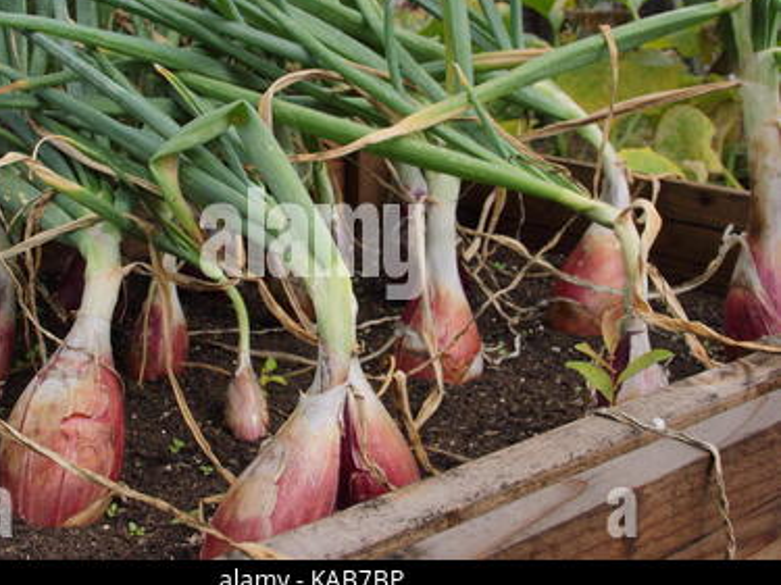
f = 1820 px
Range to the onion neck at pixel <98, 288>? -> about 98.1 centimetres
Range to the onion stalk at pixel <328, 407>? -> about 87.7 centimetres
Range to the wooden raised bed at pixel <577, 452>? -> about 87.3 centimetres
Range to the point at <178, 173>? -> about 93.0 centimetres
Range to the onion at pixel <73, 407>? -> about 93.9 centimetres
